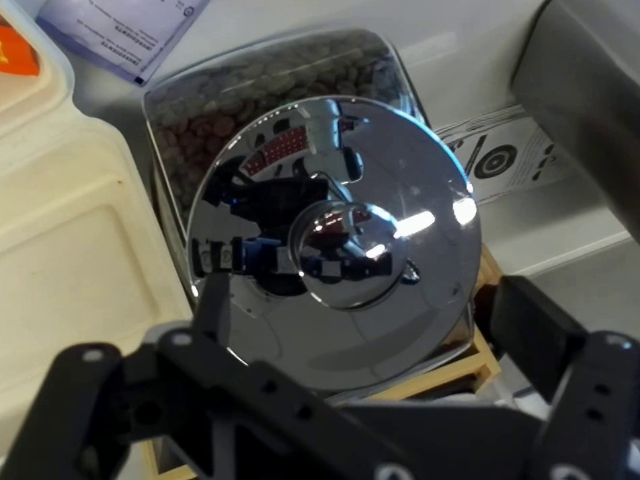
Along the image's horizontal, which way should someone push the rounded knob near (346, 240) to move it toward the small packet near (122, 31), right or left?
Left.
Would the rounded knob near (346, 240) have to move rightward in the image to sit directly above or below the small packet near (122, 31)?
No.
